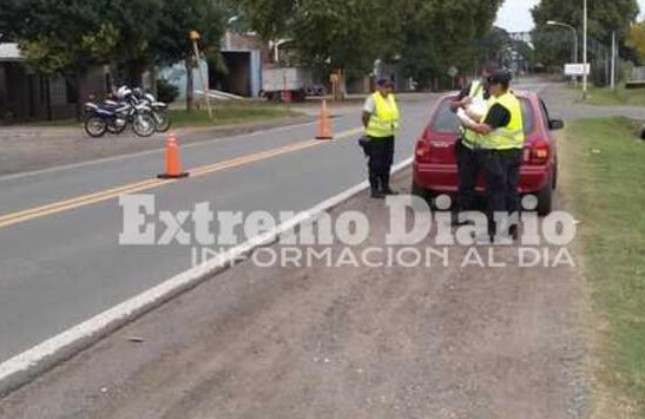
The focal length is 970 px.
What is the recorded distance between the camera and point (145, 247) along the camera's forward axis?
377 inches

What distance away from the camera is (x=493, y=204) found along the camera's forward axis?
9570mm

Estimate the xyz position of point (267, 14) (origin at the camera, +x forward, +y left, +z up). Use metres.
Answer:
(57.76, 3.27, 11.50)

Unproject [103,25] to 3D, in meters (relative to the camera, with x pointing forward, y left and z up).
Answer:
(33.27, 7.44, 6.24)

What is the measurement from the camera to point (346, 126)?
3071 cm

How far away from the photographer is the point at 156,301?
7.34 metres

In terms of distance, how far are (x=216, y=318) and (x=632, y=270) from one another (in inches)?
142

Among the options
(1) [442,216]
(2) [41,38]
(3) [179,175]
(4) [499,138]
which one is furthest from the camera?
(2) [41,38]

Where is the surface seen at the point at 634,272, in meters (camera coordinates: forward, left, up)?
(8.09, -2.63, -0.53)

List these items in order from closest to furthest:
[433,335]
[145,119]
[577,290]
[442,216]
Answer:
1. [433,335]
2. [577,290]
3. [442,216]
4. [145,119]

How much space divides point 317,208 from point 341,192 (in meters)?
1.49

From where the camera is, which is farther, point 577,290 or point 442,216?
point 442,216

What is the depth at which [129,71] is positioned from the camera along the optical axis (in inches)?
1557

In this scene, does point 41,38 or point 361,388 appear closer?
point 361,388

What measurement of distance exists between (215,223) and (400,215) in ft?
7.07

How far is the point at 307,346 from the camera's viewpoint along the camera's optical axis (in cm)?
608

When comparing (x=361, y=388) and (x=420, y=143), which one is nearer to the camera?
(x=361, y=388)

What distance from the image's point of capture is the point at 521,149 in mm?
9668

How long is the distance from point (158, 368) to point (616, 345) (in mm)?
2781

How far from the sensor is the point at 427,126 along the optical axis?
11.4m

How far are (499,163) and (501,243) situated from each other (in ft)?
2.60

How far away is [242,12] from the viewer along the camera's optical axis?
2441 inches

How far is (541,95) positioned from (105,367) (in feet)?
210
